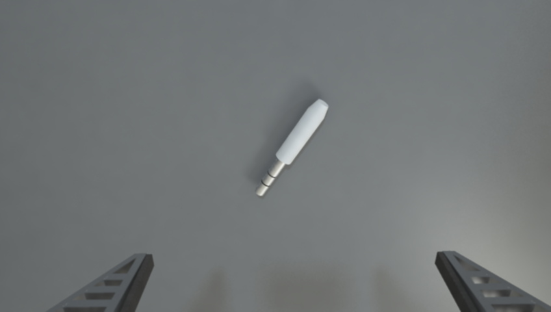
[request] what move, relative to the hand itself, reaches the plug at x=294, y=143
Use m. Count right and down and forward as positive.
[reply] [+0.004, -0.001, +0.095]
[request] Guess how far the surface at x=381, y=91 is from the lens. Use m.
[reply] 0.209
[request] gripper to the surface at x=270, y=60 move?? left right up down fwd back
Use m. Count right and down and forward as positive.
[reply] [-0.009, -0.046, +0.104]
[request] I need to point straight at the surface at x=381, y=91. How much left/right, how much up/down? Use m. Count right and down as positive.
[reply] [+0.051, -0.029]
